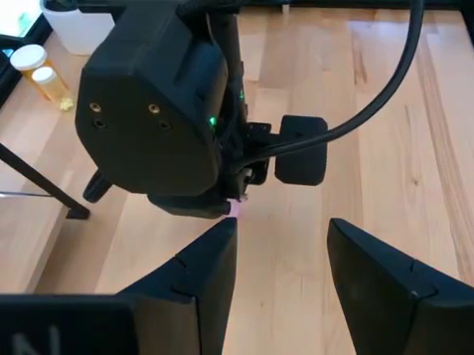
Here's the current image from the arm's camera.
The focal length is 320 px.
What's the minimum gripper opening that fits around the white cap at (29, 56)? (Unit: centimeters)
roughly 4.9 cm
